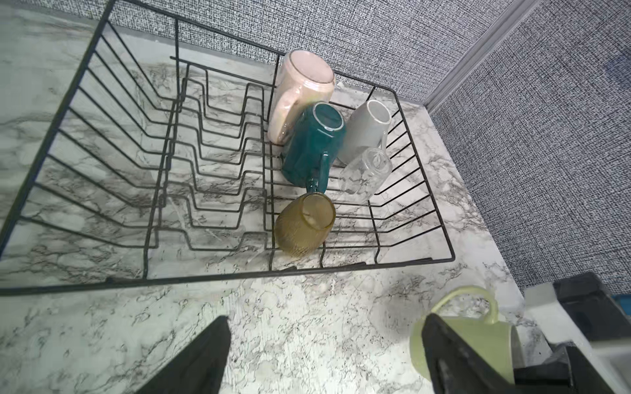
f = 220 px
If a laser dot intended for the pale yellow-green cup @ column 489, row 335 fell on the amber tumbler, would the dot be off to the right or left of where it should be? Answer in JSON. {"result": "left"}
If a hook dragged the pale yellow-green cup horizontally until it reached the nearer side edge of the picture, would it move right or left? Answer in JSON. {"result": "right"}
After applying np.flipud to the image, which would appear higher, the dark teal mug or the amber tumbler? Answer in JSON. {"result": "the amber tumbler"}
